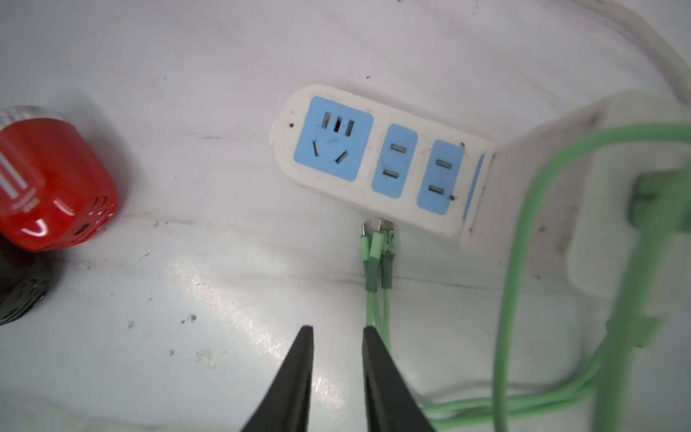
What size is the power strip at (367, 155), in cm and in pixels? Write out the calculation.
Physical span ≈ 11.1 cm
Endpoints: (273, 123), (480, 194)
Span in the image = sqrt((480 - 273)^2 + (194 - 123)^2) = 219 px
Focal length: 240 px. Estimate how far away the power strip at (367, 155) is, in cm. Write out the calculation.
Distance = focal length * physical span / span in the image = 240 * 11.1 / 219 = 12.2 cm
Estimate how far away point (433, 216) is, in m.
0.121
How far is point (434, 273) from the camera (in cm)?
14.7
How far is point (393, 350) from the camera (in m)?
0.146
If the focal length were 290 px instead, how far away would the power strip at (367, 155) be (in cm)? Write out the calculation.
Distance = focal length * physical span / span in the image = 290 * 11.1 / 219 = 14.7 cm
